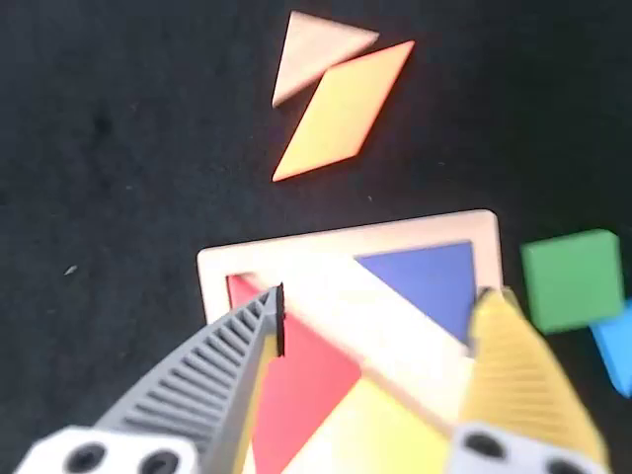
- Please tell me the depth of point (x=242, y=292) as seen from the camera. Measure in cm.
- Approx. 18.6 cm
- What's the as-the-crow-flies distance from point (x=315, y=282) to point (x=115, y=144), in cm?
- Approx. 9.8 cm
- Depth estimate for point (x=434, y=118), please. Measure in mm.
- Approx. 180 mm
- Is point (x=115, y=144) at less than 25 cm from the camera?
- Yep
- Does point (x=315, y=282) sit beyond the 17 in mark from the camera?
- Nope
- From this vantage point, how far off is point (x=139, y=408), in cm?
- Approx. 8.4 cm
